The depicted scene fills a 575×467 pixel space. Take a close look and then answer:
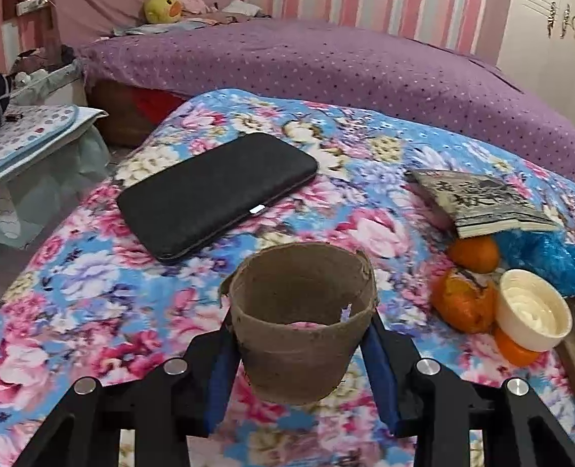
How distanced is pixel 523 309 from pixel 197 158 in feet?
0.854

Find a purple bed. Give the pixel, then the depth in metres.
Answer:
(326, 62), 0.809 metres

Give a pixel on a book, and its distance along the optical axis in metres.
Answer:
(488,203), 0.188 metres

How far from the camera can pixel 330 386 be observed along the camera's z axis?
11.2 cm

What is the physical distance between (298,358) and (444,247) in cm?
17.1

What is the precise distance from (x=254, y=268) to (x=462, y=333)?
0.449ft

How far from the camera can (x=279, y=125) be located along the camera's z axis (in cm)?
31.8

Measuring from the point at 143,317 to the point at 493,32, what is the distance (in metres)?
2.664

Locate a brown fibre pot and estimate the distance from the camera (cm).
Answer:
[301, 310], 12.4 cm

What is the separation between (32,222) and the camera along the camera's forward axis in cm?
42.0

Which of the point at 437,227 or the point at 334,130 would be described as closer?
the point at 437,227

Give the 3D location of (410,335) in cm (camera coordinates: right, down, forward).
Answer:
(6.8, 5.7, 15.8)

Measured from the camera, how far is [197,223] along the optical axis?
0.194 metres

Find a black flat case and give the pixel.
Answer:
(220, 196)

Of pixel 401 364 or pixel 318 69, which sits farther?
pixel 318 69

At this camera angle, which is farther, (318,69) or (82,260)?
(318,69)

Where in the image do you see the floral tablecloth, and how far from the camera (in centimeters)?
[73,315], 14.4 centimeters

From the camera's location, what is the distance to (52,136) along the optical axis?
40.5 centimetres

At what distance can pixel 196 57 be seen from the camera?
0.871 m

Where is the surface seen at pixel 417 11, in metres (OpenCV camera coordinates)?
(1.079, -1.876, 1.980)

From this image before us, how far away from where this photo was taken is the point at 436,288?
17.1 cm

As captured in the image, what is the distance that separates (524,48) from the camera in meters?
1.417

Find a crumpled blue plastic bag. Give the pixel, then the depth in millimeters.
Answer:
(554, 259), 157 millimeters
